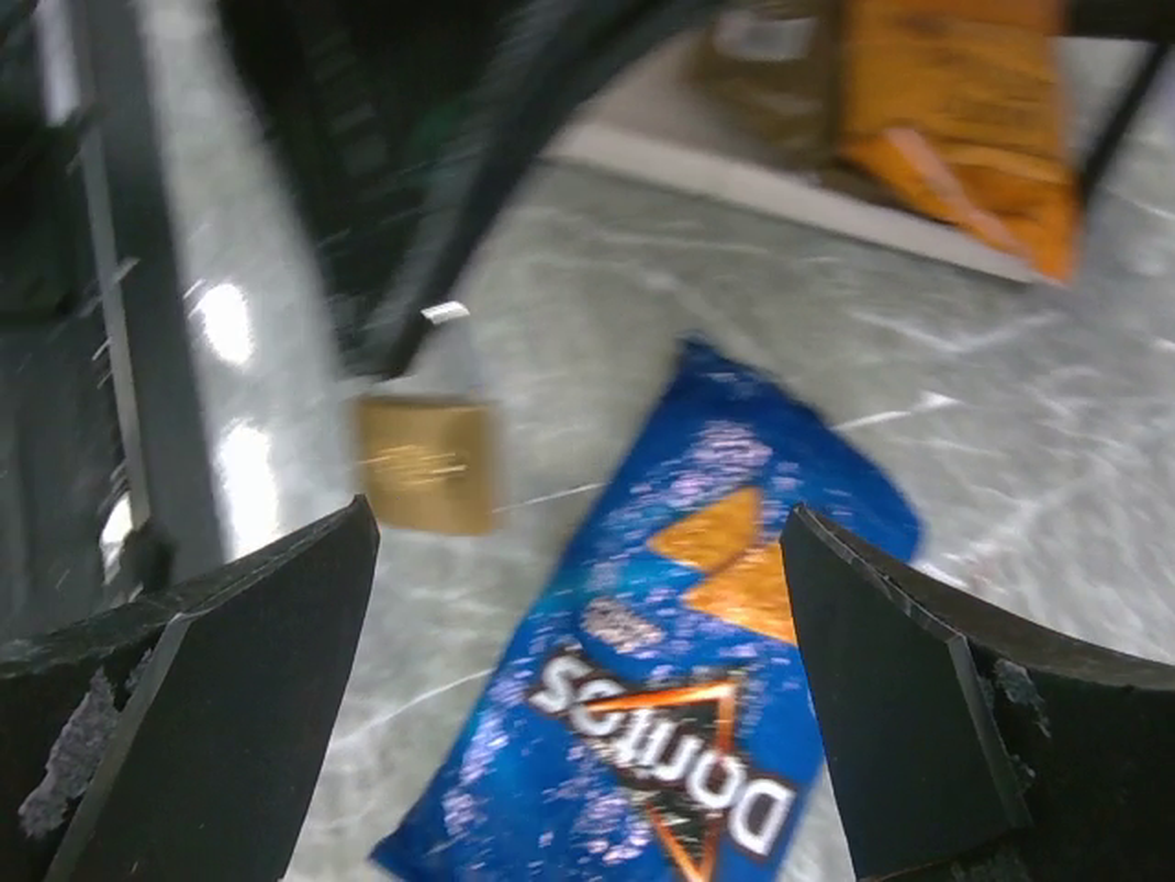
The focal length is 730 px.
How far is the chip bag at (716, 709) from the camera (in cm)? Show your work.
Real size ~ 15.9 cm
Endpoints: (537, 599), (817, 771)
Apparent size = sqrt((817 - 537)**2 + (771 - 599)**2) = 329 px
Distance = focal length * real size / apparent size = 730 * 15.9 / 329 = 35.3 cm
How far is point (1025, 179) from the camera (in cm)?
44.0
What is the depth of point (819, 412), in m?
0.436
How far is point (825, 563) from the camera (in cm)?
12.3
